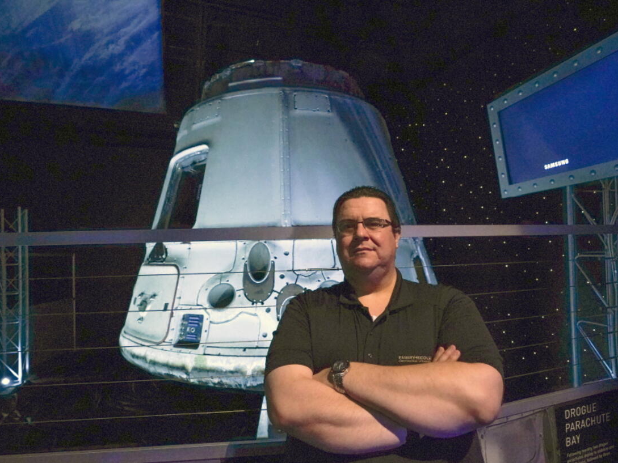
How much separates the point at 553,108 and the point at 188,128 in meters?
2.69

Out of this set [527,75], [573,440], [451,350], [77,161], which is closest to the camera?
[451,350]

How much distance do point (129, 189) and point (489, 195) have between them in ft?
19.2

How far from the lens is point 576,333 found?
2416 millimetres

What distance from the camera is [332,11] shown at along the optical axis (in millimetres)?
4726

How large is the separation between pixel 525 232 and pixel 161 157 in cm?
663

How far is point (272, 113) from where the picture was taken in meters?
3.02

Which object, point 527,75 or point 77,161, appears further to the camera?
point 77,161

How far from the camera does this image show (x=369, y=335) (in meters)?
1.22

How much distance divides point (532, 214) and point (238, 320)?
284cm

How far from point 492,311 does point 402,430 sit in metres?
3.70

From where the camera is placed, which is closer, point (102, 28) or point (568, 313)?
point (568, 313)

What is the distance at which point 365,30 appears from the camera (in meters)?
4.82

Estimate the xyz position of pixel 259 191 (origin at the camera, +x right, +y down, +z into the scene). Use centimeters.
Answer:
(-35, -28, 278)

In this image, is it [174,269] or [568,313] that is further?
[174,269]

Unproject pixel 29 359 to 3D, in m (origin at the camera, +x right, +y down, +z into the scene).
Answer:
(-4.02, 1.84, 5.66)

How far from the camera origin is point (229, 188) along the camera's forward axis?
286 centimetres

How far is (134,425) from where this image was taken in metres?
3.12

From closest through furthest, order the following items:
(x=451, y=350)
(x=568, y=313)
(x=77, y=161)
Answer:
(x=451, y=350)
(x=568, y=313)
(x=77, y=161)

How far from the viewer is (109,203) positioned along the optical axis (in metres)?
6.97

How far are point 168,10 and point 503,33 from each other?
3.89 meters

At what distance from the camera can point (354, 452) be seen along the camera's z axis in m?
1.04

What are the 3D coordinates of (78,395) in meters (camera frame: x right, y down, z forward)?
(-2.26, 1.60, 3.85)
